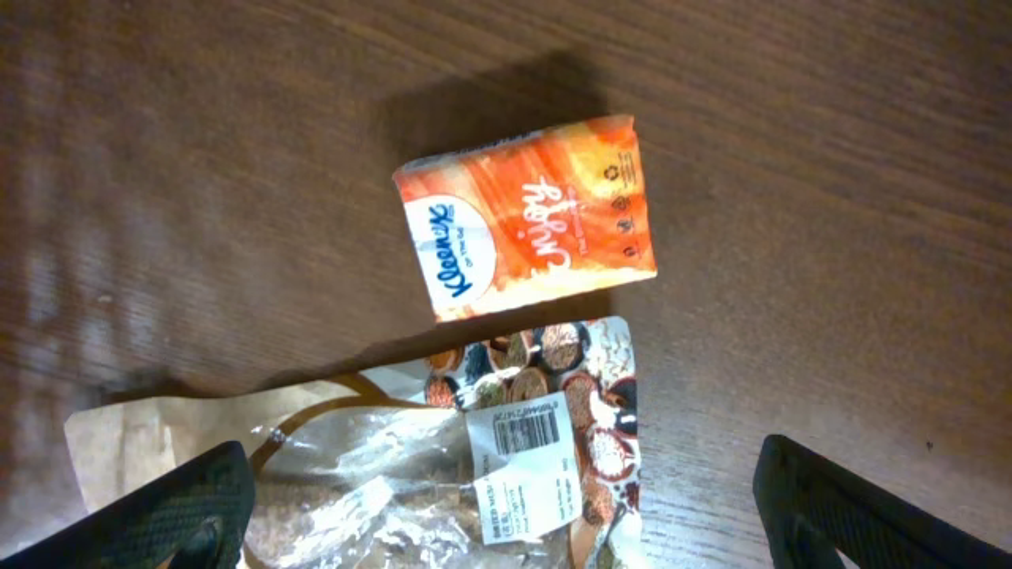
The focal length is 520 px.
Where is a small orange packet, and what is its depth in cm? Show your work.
Location: (525, 206)
Edges: (415, 244), (643, 193)
Span in pixels = sqrt((643 - 415)**2 + (244 - 193)**2) = 234 px
Physical span ~ 7.3 cm
Depth = focal length * physical span / span in pixels = 520 * 7.3 / 234 = 16.2 cm
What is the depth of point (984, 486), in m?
0.21
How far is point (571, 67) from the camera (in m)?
0.17
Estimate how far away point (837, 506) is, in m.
0.07
